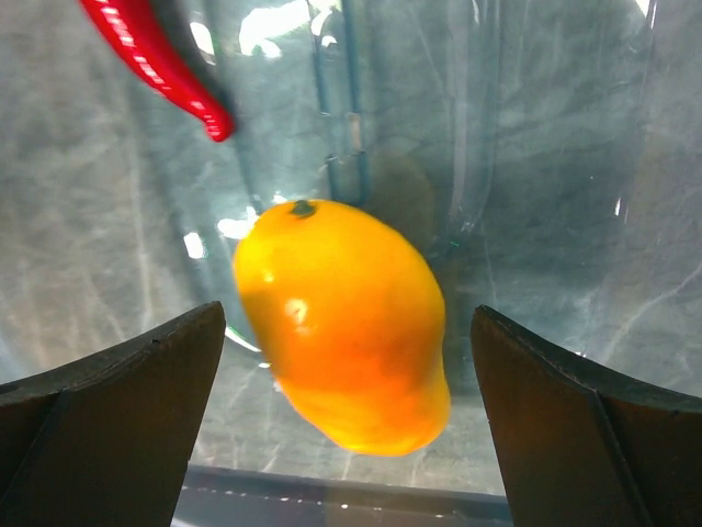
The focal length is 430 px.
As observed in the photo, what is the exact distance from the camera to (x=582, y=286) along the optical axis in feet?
0.539

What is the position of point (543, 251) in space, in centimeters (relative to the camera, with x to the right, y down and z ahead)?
(7.0, -0.4, 16.2)

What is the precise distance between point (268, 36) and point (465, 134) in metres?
0.078

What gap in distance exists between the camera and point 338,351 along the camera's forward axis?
12.6cm

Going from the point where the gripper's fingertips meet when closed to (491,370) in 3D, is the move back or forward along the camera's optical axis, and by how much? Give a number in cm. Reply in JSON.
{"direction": "back", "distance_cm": 2.4}

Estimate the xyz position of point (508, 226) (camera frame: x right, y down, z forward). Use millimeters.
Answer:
(56, -13, 161)

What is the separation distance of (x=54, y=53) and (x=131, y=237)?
83 mm

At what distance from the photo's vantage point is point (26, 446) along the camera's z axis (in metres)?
0.063

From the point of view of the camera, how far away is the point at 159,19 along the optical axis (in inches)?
6.23

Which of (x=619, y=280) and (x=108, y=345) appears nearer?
(x=619, y=280)

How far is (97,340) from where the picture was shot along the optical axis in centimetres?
25.4

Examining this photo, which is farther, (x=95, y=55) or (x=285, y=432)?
(x=285, y=432)

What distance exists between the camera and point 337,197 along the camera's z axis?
17.3 cm

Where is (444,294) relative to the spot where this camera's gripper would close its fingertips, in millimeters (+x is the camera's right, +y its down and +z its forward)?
(41, -4, 32)

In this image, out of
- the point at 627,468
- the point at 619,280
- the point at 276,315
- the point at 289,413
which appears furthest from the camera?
the point at 289,413

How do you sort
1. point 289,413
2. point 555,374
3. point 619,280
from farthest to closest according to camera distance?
point 289,413
point 619,280
point 555,374

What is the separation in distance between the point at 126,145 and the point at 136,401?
0.444 feet

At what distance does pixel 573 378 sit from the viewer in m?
0.084

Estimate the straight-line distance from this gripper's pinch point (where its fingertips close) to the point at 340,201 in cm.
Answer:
4.9

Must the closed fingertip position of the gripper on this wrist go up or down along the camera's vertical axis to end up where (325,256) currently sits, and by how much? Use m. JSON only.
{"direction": "up", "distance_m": 0.020}

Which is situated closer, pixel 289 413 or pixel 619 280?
pixel 619 280

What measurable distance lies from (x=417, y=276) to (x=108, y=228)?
165 mm

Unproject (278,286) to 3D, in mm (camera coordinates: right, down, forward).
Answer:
(-24, 7, 125)

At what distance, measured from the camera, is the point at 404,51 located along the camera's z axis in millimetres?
143

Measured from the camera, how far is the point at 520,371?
0.102m

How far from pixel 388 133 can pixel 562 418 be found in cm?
11.1

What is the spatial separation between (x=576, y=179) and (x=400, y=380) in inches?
3.58
